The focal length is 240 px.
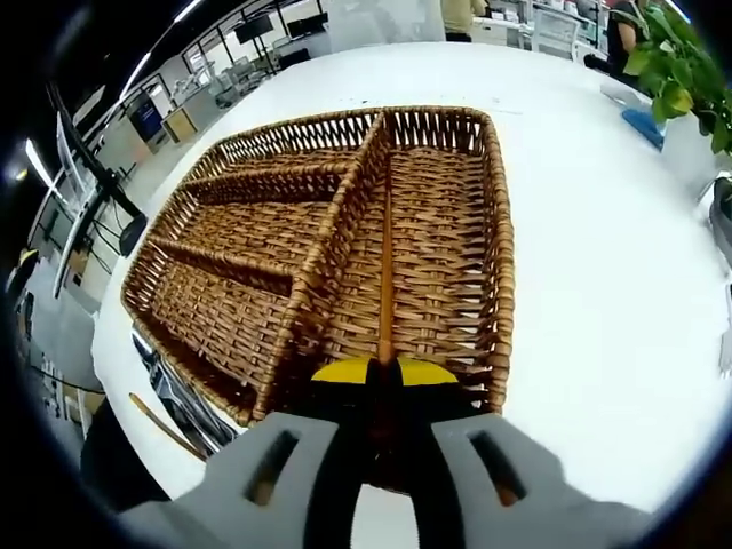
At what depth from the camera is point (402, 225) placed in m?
0.178

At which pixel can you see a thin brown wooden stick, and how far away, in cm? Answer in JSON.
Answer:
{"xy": [387, 270], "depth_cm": 15.6}

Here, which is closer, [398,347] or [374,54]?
[398,347]

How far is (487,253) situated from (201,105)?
546.7 cm

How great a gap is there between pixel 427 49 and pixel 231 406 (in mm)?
842

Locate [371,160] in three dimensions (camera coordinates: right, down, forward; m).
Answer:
(-0.006, -0.076, 0.182)

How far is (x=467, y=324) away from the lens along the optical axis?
132 millimetres

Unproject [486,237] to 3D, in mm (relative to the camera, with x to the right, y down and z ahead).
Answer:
(71, -12, 148)

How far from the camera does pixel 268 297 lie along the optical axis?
16.7 centimetres

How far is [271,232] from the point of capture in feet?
0.664

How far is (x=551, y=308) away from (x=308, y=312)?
153 millimetres

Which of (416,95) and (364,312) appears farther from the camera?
(416,95)

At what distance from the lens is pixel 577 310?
12.3cm

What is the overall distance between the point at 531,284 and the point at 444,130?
0.508 feet

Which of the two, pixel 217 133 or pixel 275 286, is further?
pixel 217 133

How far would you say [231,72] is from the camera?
10.435 ft

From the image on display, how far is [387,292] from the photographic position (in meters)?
0.147

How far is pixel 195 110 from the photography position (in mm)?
2975
